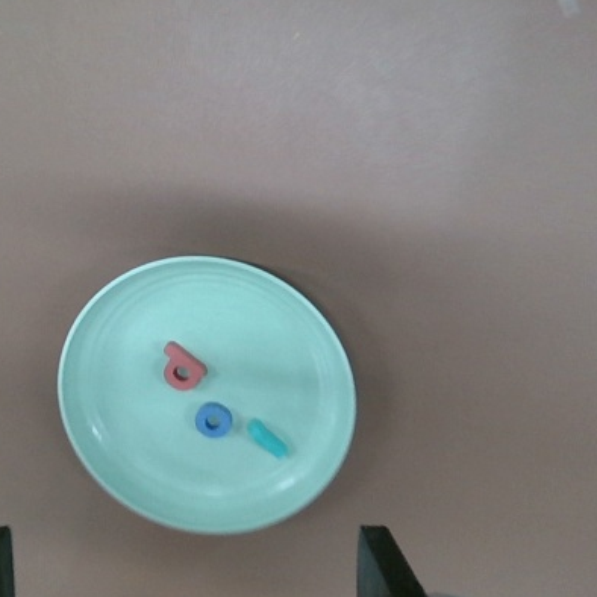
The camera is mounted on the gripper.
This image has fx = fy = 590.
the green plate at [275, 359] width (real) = 198 millimeters.
